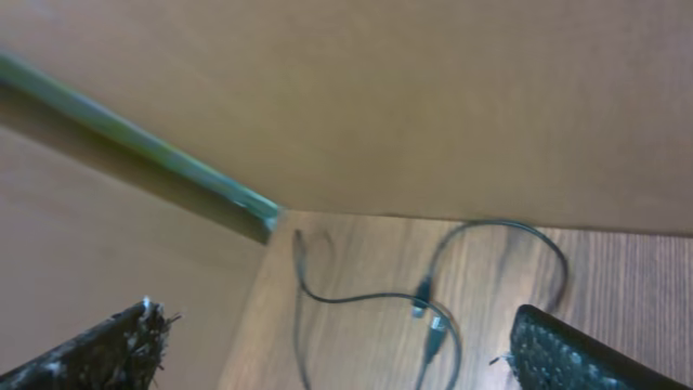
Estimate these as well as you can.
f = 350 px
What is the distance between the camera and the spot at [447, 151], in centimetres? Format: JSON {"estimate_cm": 27.3}
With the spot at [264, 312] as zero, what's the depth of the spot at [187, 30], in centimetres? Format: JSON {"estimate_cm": -30.9}
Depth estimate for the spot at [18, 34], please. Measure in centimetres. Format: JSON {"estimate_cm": 28.5}
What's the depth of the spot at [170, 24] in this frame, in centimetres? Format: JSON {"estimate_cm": 22.0}
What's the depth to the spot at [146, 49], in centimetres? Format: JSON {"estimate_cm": 25.4}
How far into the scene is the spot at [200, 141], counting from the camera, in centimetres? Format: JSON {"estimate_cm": 40.9}
